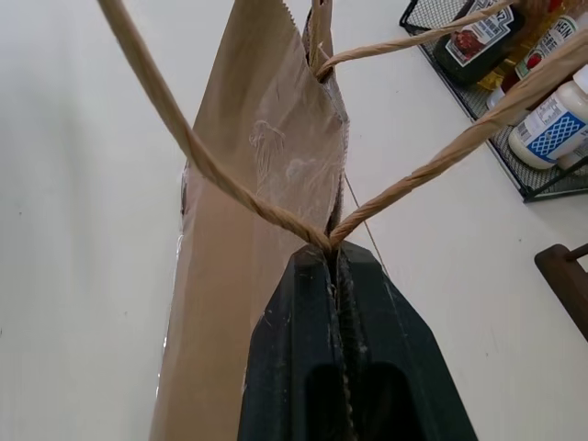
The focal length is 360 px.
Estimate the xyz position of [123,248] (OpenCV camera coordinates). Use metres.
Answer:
(-0.098, 0.018, 0.216)

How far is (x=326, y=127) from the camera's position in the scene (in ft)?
0.36

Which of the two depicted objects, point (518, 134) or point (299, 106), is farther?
point (518, 134)

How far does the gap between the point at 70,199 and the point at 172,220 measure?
0.06 m

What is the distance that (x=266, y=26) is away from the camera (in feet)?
0.47

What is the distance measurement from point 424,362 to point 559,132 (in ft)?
1.42

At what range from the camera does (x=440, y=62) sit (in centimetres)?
47.1

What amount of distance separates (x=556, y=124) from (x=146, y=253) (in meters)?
0.42

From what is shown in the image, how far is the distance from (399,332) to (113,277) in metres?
0.18

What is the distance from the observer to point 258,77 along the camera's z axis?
15.8 centimetres

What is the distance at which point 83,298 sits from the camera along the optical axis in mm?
195

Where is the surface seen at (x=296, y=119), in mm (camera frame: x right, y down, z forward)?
(3, -35, 127)

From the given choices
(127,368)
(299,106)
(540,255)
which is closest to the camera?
(299,106)

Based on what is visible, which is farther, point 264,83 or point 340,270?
point 264,83

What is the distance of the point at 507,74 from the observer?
1.469 feet

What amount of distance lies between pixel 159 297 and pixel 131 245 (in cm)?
3.7

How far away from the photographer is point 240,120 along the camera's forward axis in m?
0.18

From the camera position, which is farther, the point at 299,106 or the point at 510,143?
the point at 510,143

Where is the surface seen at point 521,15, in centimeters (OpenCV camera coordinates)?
(25.8, -22.5, 39.8)

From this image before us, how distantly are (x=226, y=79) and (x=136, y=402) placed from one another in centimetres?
16.3

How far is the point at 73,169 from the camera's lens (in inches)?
9.22

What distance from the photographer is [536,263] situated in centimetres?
33.6

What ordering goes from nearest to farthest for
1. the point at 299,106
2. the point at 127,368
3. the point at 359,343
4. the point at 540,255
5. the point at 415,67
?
the point at 359,343 < the point at 299,106 < the point at 127,368 < the point at 540,255 < the point at 415,67
